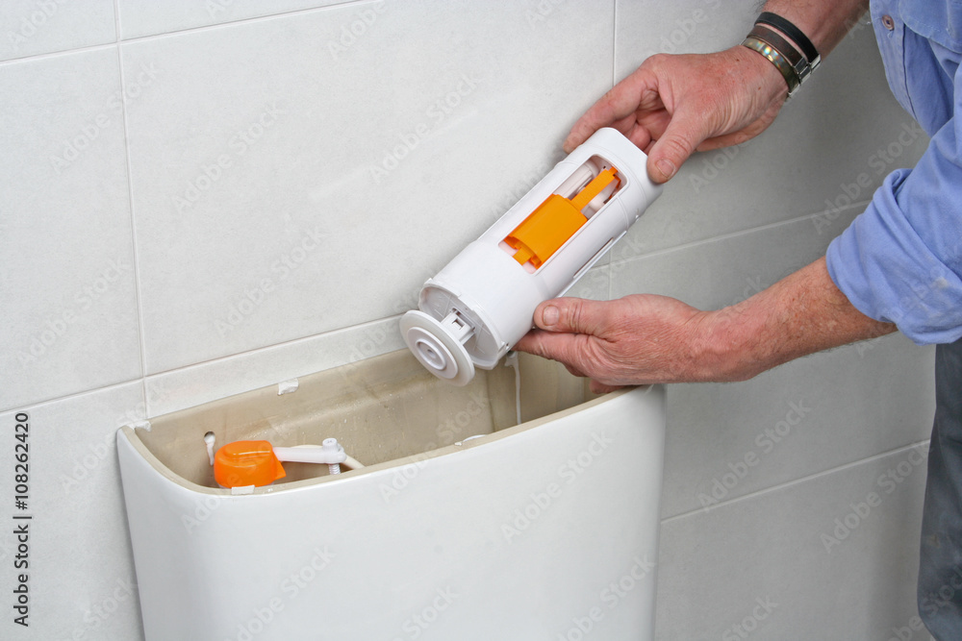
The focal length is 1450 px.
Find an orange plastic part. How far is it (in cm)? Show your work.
Location: (554, 222)
Endpoints: (514, 258), (616, 169)
Span in the image = √((616 - 514)² + (258 - 169)²) = 135 px
Real span ≈ 10.9 cm
Distance from the camera = focal length × real span / span in the image = 1450 × 10.9 / 135 = 117.1 cm
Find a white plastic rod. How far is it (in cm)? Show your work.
Location: (316, 454)
Endpoints: (274, 452), (363, 465)
Span in the image = √((363 - 274)² + (465 - 452)²) = 90 px
Real span ≈ 7.3 cm
Distance from the camera = focal length × real span / span in the image = 1450 × 7.3 / 90 = 117.6 cm
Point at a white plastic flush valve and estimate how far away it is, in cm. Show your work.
Location: (528, 258)
Endpoints: (420, 360), (640, 151)
Span in the image = √((640 - 420)² + (360 - 151)²) = 303 px
Real span ≈ 24.5 cm
Distance from the camera = focal length × real span / span in the image = 1450 × 24.5 / 303 = 117.2 cm
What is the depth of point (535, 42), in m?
1.212
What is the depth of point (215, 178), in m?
1.128
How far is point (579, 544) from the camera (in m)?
1.208
